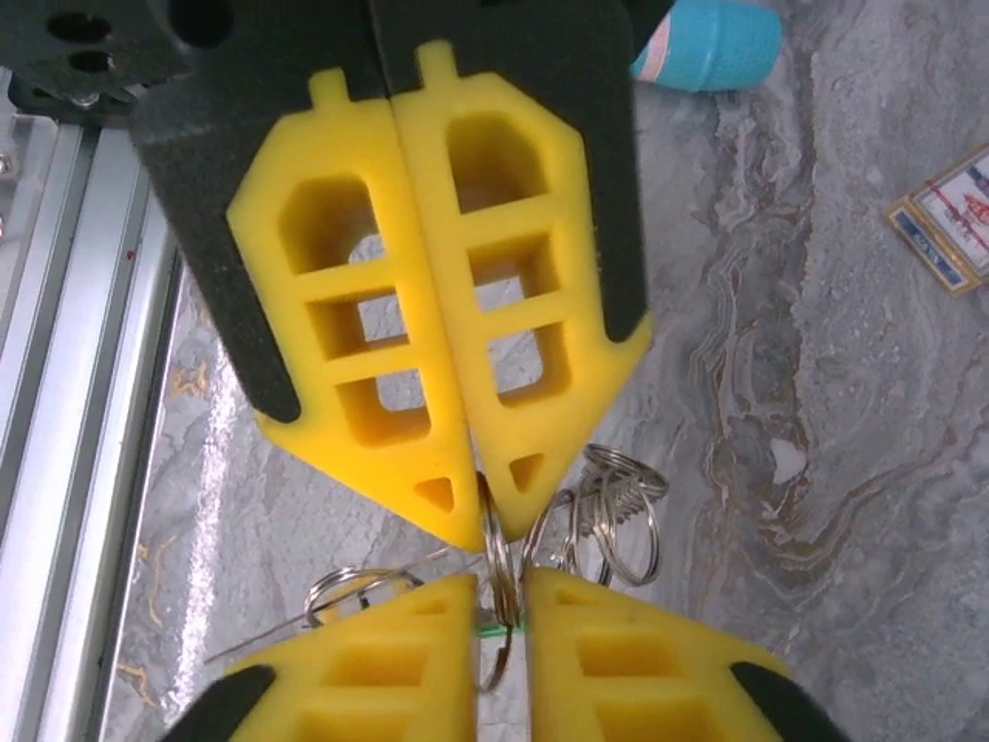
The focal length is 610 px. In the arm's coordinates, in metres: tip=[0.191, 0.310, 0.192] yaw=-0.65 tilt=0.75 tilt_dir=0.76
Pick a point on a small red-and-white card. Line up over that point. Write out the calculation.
Small red-and-white card: at (943, 217)
Where the gripper would land: (442, 572)
Offset right in the picture ≈ 0.262 m
Offset up in the picture ≈ 0.173 m
Picture right, in the arm's axes = (cos(yaw), sin(yaw)) = (cos(-0.65), sin(-0.65)) = (0.796, -0.605)
Picture up, in the arm's axes = (-sin(yaw), cos(yaw)) = (0.605, 0.796)
Move = offset right × picture right + offset up × picture up = 0.262 × (0.796, -0.605) + 0.173 × (0.605, 0.796) = (0.313, -0.021) m
Goal = tip + move = (0.191, 0.310) + (0.313, -0.021) = (0.504, 0.289) m
Length of the move = √(0.313² + (-0.021)²) = 0.314 m
Lined up before moving (within 0.02 m)? 0.314 ≥ 0.02, so no
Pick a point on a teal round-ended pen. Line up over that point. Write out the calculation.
Teal round-ended pen: at (711, 42)
Where the gripper would land: (442, 572)
Offset right in the picture ≈ 0.132 m
Offset up in the picture ≈ 0.253 m
Picture right, in the arm's axes = (cos(yaw), sin(yaw)) = (cos(-0.65), sin(-0.65)) = (0.796, -0.605)
Picture up, in the arm's axes = (-sin(yaw), cos(yaw)) = (0.605, 0.796)
Move = offset right × picture right + offset up × picture up = 0.132 × (0.796, -0.605) + 0.253 × (0.605, 0.796) = (0.258, 0.122) m
Goal = tip + move = (0.191, 0.310) + (0.258, 0.122) = (0.449, 0.432) m
Length of the move = √(0.258² + 0.122²) = 0.285 m
Lined up before moving (within 0.02 m)? 0.285 ≥ 0.02, so no
